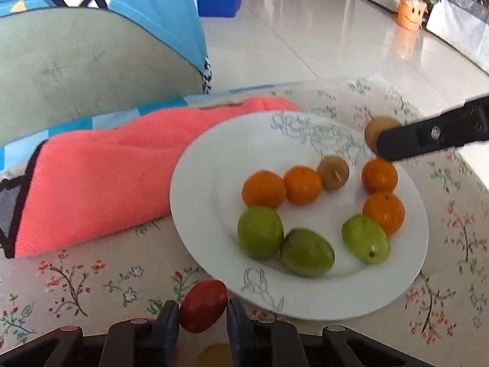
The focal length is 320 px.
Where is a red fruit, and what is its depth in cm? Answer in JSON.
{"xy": [202, 306], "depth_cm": 13.8}
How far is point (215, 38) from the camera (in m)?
1.269
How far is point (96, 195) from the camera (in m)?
0.229
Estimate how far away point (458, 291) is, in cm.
18.9
